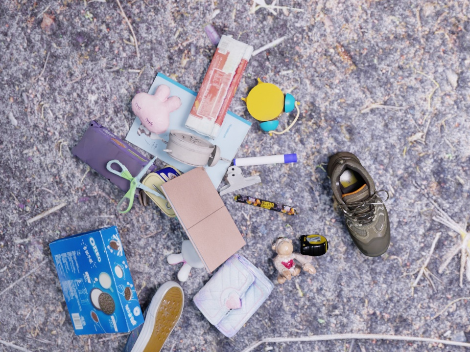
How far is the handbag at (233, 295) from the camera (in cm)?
102.4
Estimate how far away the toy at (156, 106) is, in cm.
102.7
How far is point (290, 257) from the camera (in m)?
0.96
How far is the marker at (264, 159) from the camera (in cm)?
101.6
